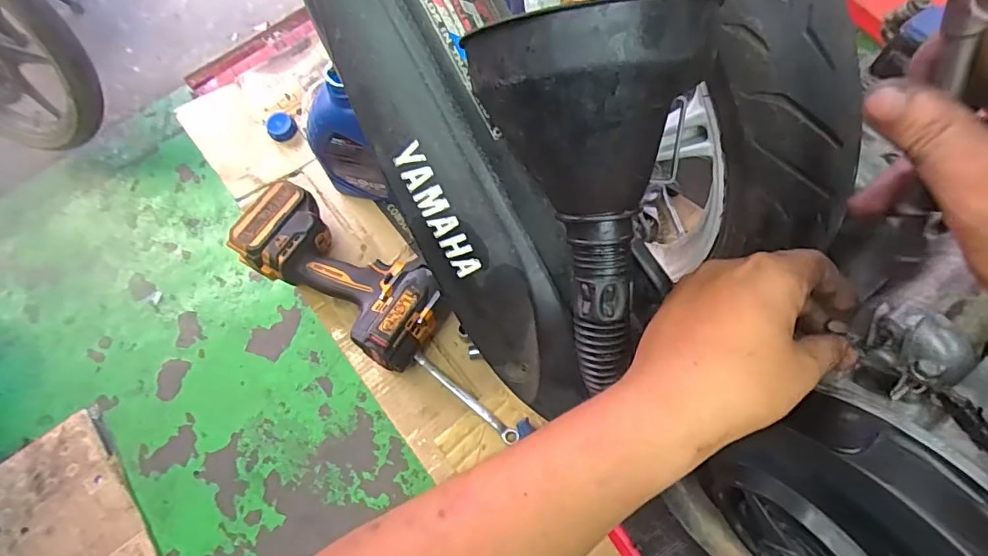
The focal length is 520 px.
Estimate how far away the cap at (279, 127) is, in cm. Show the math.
Edge pixels: (265, 127), (298, 127)
Actual span ≈ 4.9 cm
Span in the image = 298 − 265 = 33 px
Distance = focal length × actual span / span in the image = 520 × 4.9 / 33 = 77.2 cm
